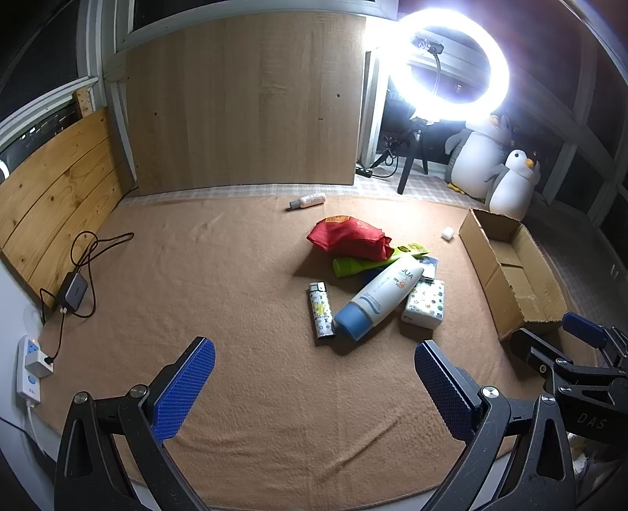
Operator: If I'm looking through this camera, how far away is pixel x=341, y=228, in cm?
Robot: 35.2 cm.
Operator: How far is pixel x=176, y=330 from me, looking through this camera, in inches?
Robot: 11.3 in.
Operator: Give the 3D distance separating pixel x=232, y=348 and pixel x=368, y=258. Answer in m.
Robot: 0.223 m.
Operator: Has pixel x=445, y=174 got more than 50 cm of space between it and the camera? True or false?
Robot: True.
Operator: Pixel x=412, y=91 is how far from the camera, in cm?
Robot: 41.0 cm.
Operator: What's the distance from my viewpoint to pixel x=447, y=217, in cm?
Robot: 49.3 cm.
